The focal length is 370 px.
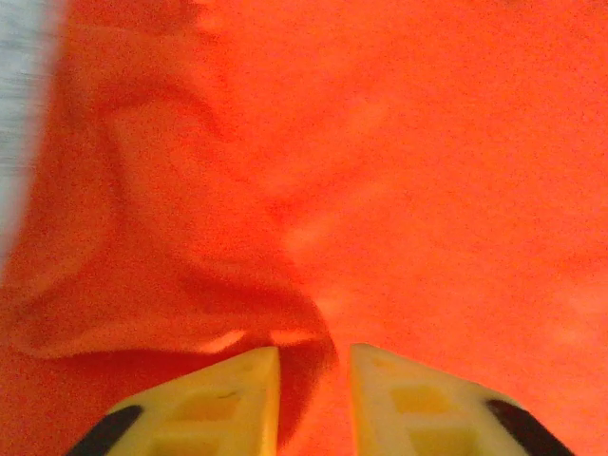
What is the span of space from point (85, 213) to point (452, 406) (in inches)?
6.71

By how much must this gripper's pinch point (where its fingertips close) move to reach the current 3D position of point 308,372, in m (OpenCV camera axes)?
(-0.001, 0.028, 0.066)

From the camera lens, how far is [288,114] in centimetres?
17.3

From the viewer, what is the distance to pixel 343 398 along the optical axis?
0.165 meters

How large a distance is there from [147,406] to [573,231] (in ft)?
0.607

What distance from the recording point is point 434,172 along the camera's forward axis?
0.171 metres

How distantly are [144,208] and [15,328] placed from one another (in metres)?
0.078

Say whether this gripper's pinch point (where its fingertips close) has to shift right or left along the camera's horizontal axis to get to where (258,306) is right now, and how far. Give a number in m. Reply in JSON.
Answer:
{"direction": "left", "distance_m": 0.023}

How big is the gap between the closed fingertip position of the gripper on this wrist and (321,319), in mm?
73

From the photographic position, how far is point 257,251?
0.168 metres

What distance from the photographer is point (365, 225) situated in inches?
6.69

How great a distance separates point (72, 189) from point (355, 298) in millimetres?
141

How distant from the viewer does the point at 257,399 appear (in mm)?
68

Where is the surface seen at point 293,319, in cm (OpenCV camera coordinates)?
(-0.6, 4.0, 16.4)

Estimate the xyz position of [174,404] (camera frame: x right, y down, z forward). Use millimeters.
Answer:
(-24, 32, 67)

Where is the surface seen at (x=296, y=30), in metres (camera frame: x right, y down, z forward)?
(-0.005, -0.094, 0.175)

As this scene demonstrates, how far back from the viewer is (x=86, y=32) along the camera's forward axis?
0.574 feet

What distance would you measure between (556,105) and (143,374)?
0.737ft

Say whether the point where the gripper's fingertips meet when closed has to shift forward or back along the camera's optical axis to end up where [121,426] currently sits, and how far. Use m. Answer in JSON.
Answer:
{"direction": "back", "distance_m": 0.035}

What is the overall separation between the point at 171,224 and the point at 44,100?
0.088 metres

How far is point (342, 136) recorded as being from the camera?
17.2 centimetres

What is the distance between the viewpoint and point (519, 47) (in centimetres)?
17.3
